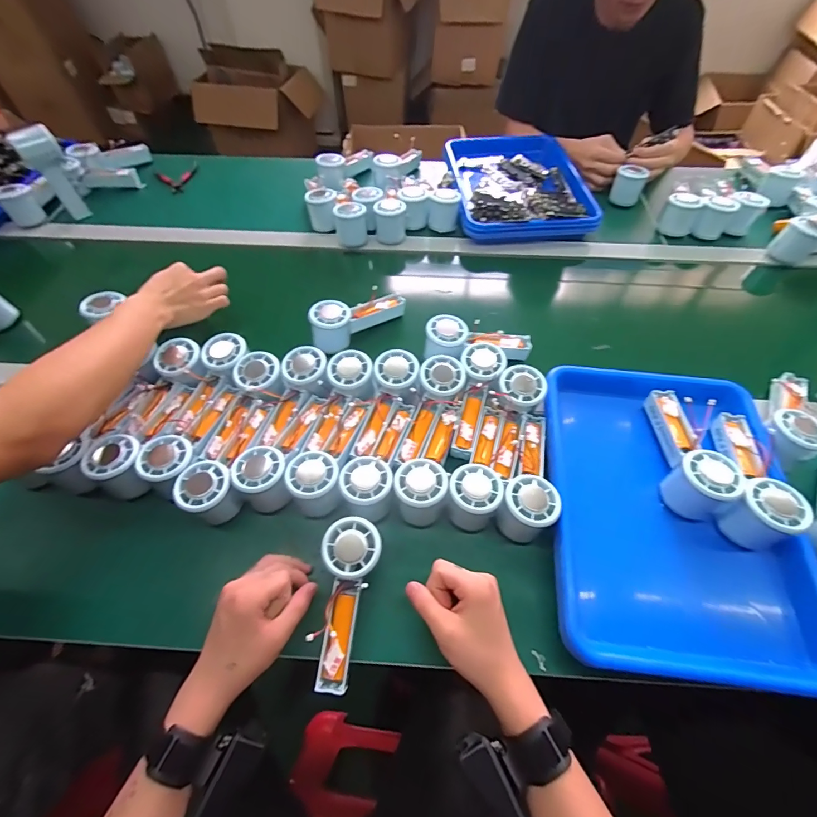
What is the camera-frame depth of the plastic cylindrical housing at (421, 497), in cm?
44.6
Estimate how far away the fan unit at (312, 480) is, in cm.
45.0
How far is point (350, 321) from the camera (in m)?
0.581
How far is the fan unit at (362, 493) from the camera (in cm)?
44.5
